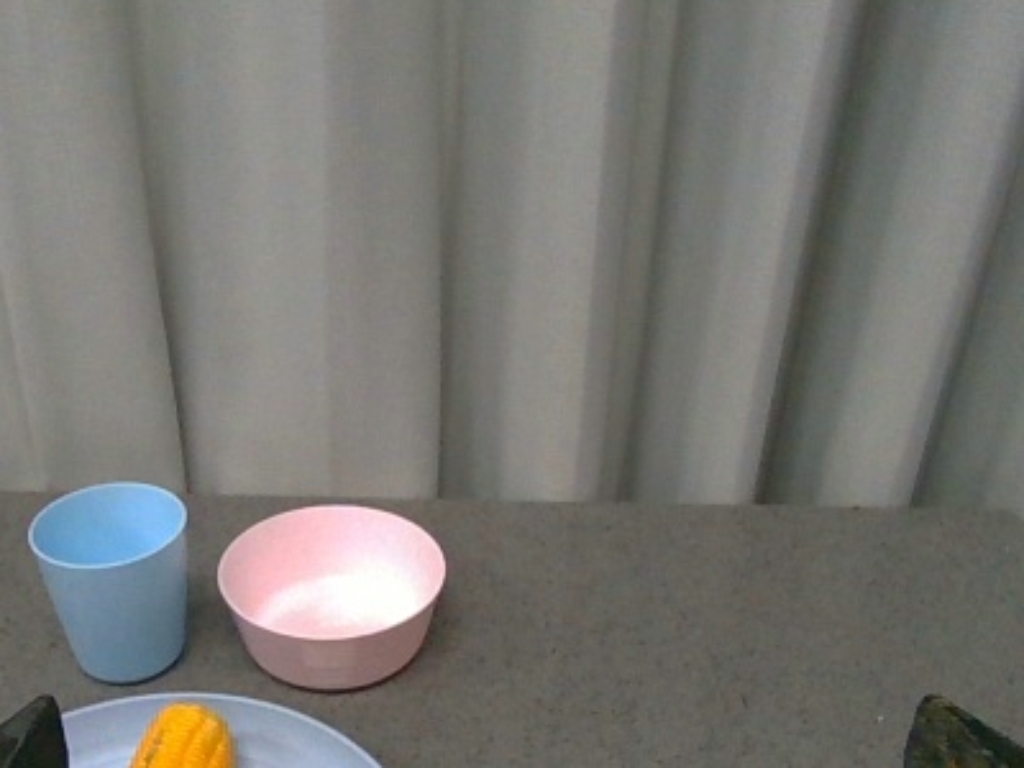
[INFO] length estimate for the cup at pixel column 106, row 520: 10.2 cm.
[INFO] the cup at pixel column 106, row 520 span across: 6.7 cm.
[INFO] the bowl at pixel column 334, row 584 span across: 11.2 cm.
